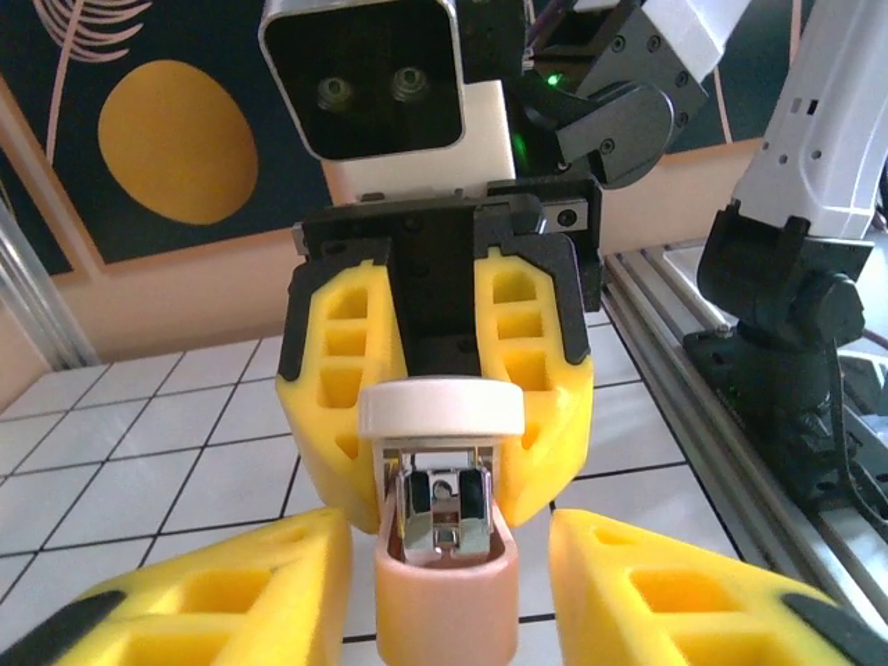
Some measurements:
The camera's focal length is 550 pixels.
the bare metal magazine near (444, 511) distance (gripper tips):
0.5in
